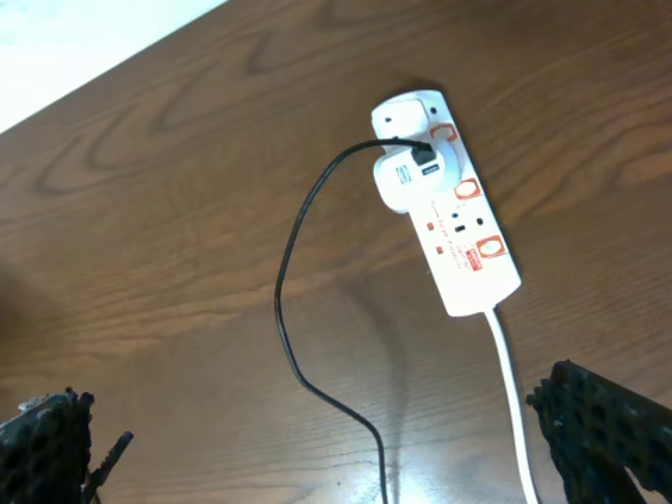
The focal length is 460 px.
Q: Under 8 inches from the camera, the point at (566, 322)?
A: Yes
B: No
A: B
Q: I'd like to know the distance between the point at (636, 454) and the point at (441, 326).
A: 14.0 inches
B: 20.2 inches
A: A
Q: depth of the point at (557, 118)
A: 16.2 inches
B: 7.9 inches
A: A
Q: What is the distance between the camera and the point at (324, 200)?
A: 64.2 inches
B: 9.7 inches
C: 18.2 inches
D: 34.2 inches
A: C
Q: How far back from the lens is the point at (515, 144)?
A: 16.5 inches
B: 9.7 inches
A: A
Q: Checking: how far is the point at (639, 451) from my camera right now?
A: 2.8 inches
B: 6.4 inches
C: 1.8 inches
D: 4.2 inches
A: A
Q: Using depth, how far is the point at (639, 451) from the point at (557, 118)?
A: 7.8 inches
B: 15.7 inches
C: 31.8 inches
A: B
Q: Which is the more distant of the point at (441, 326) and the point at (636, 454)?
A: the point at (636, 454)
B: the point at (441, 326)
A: B
